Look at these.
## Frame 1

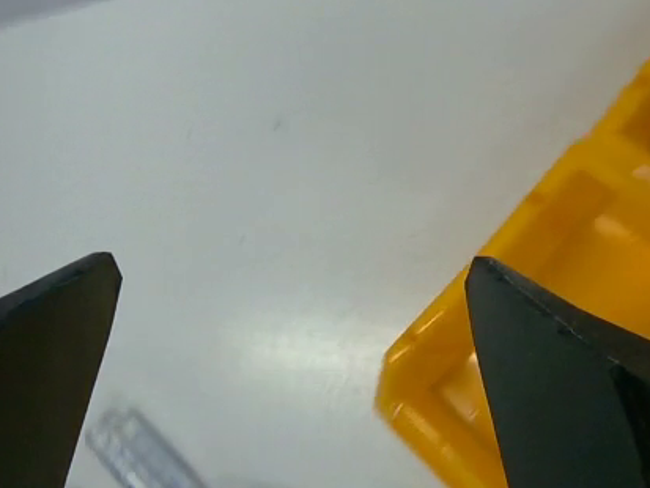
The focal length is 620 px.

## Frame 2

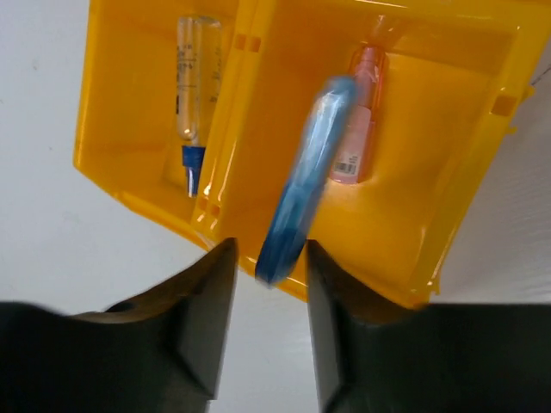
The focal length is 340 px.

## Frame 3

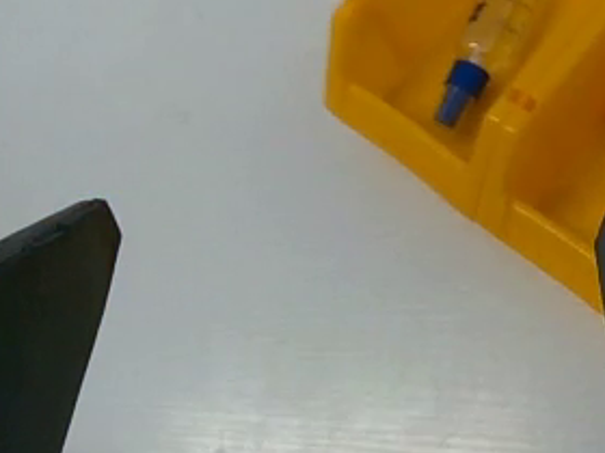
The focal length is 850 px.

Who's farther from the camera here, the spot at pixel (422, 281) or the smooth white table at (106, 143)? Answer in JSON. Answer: {"result": "smooth white table at (106, 143)"}
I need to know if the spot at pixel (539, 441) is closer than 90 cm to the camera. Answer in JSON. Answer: {"result": true}
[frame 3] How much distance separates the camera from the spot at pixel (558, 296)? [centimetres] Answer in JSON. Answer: {"result_cm": 43.4}
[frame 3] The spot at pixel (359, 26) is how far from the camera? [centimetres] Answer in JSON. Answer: {"result_cm": 45.8}
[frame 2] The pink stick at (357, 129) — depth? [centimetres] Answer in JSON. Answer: {"result_cm": 20.9}
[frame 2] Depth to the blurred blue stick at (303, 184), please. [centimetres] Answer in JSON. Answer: {"result_cm": 12.8}
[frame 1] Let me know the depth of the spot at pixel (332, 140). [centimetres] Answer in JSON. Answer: {"result_cm": 43.1}
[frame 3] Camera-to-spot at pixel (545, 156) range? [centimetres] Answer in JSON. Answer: {"result_cm": 41.6}
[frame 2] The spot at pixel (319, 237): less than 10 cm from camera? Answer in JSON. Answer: {"result": false}
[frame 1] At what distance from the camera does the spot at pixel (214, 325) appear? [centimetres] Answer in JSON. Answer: {"result_cm": 44.7}
